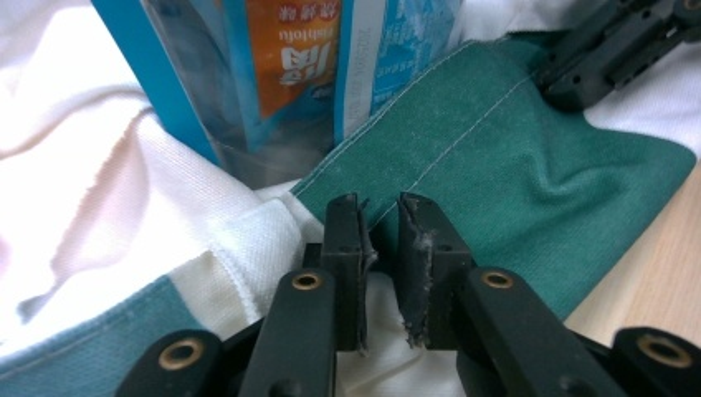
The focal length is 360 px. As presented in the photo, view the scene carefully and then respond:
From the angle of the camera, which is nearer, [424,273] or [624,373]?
[624,373]

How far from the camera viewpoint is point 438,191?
0.453 ft

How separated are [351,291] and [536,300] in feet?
0.12

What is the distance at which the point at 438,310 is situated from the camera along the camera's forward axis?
77 mm

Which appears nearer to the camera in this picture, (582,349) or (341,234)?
(582,349)

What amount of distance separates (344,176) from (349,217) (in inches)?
1.70

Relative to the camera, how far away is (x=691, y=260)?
0.431ft

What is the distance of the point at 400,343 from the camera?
9.3cm

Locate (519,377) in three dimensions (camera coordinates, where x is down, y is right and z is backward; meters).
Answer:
(0.025, 0.024, -0.050)

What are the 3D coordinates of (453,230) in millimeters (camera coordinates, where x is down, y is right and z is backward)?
(8, 24, -83)

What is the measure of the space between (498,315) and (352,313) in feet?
0.10

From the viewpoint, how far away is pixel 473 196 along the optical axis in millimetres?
138

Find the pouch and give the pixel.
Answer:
(281,66)

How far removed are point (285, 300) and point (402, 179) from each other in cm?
8.1

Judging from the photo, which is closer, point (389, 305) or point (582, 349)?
point (582, 349)

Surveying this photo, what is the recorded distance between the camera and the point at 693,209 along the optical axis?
0.14m

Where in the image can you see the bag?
(513, 166)

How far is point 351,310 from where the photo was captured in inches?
3.08

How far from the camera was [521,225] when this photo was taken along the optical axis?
132mm
